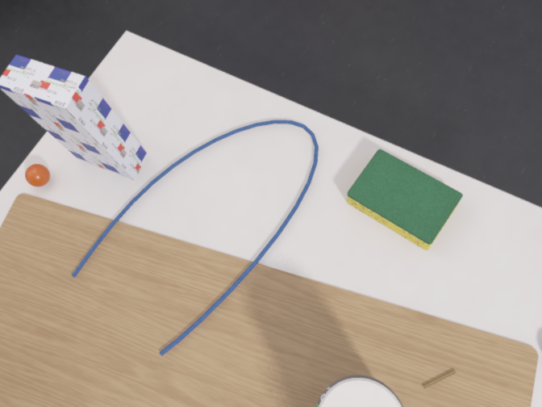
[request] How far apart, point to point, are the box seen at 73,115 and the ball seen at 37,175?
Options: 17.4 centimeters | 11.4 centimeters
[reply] 17.4 centimeters
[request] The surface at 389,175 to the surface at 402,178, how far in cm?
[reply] 1.3 centimeters
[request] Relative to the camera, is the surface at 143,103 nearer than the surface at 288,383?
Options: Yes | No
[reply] No
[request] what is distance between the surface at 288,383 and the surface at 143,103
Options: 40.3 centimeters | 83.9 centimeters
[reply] 40.3 centimeters
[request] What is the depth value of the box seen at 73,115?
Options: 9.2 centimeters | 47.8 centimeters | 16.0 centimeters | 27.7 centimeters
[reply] 47.8 centimeters
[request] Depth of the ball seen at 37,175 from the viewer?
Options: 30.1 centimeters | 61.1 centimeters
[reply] 61.1 centimeters
